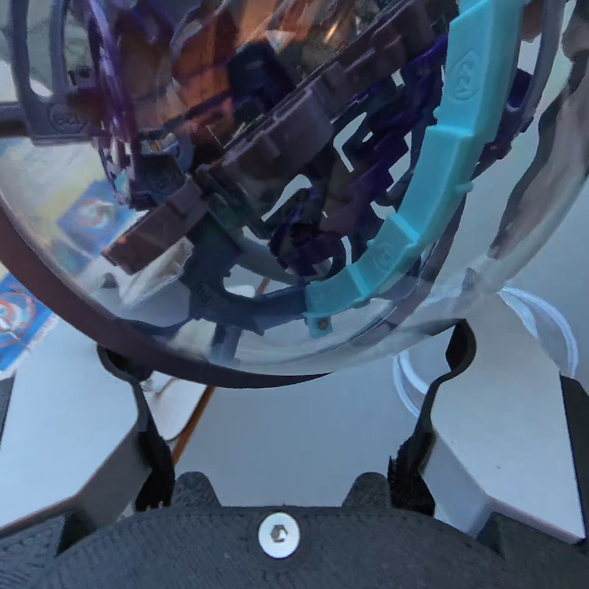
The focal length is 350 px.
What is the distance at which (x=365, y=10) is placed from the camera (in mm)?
69

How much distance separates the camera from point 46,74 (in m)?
0.065

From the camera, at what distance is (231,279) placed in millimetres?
83

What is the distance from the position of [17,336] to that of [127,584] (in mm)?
370

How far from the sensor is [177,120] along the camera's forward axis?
0.071 metres

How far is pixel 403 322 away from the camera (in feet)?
0.303

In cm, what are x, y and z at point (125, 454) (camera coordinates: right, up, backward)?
(-3.2, -3.1, -6.6)

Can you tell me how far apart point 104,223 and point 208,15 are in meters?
0.047

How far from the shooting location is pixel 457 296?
0.090m

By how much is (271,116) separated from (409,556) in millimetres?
76

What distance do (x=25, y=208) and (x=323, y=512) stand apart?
0.262ft

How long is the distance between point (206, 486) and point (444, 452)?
0.143 feet

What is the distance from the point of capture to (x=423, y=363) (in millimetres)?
259

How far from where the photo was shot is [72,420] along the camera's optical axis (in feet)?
0.232

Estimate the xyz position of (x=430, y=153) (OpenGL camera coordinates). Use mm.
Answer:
(26, 27, -68)

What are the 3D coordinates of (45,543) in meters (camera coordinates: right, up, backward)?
(-0.038, -0.038, -0.053)

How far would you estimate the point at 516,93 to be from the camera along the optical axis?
72 millimetres
